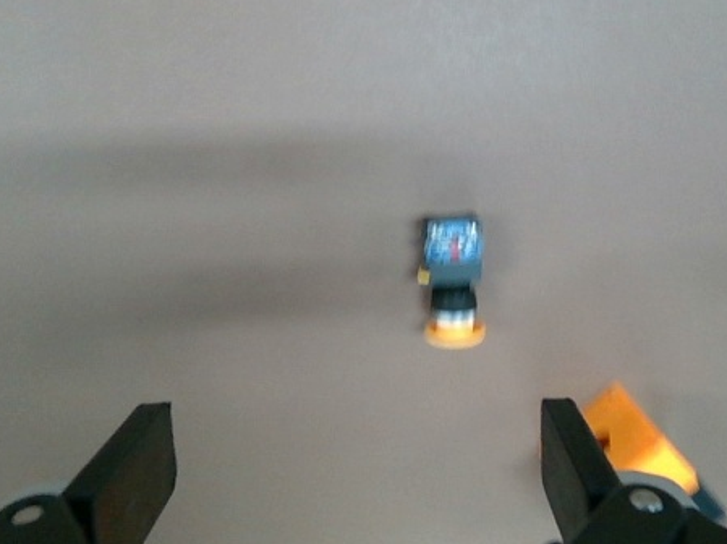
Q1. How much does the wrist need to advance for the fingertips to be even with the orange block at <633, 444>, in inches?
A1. About 7.7 in.

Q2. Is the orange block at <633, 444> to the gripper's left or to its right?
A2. Right.

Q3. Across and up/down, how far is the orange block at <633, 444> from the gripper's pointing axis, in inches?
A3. Right: 6.0 in / down: 4.7 in.

